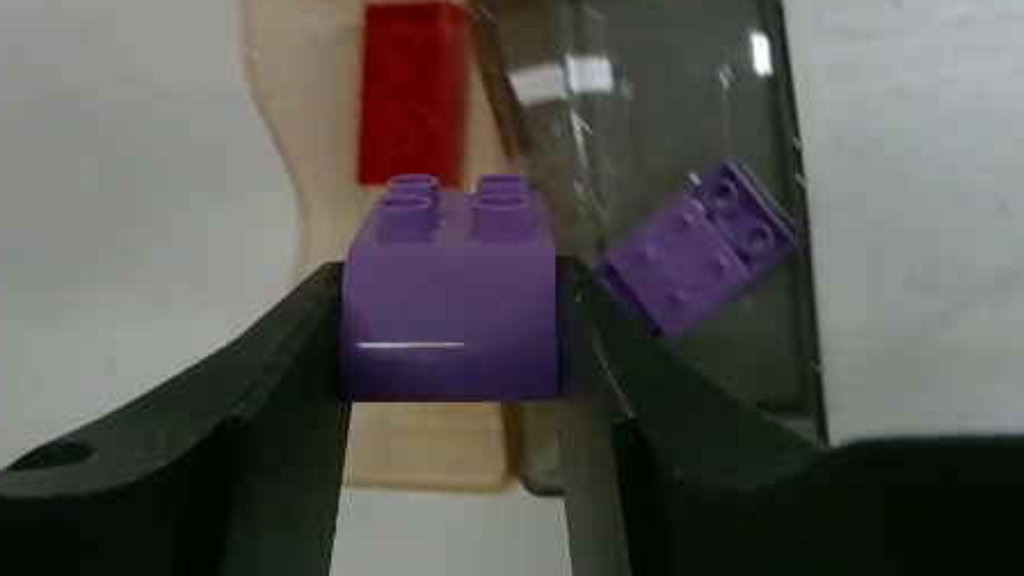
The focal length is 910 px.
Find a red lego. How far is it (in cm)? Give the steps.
Position in the image: (414, 69)
Edges: (362, 92), (465, 95)
Span in the image = √((465 - 362)² + (95 - 92)²) = 103 px
Real span ≈ 3.6 cm
Depth = focal length · real span / span in the image = 910 · 3.6 / 103 = 31.8 cm
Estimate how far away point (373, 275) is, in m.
0.130
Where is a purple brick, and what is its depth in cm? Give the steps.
Position in the image: (449, 316)
Edges: (344, 289), (554, 289)
Span in the image = 554 - 344 = 210 px
Real span ≈ 3.0 cm
Depth = focal length · real span / span in the image = 910 · 3.0 / 210 = 13.0 cm
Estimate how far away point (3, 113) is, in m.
0.415
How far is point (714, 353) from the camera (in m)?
0.283
